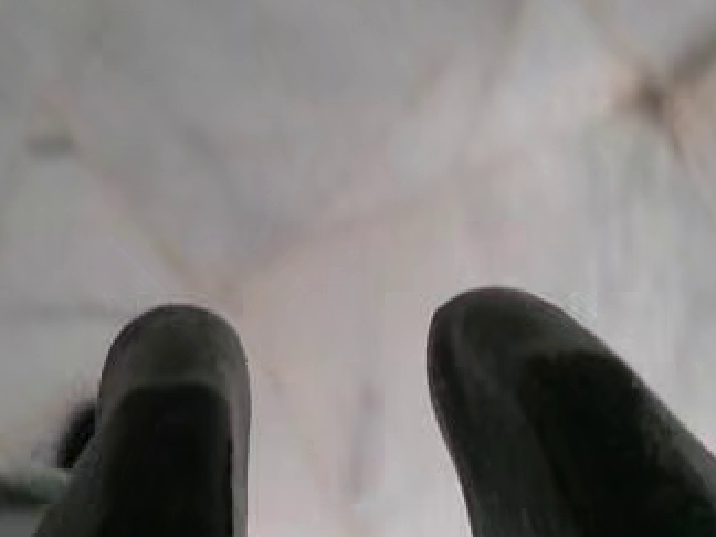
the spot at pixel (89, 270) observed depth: 65.0 cm.
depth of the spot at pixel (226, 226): 67.1 cm.
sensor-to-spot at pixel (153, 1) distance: 67.9 cm.
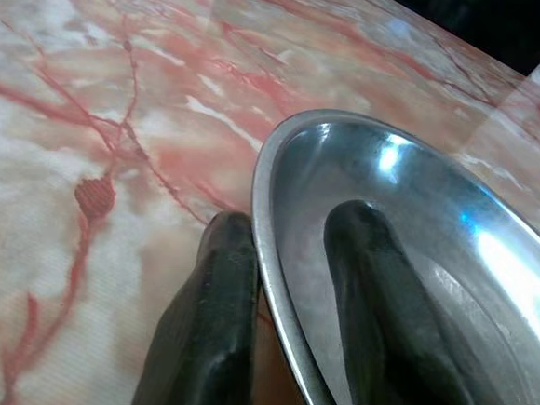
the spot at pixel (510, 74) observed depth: 68.0 cm.
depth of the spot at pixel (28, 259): 11.9 cm.
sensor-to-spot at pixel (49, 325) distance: 10.9 cm.
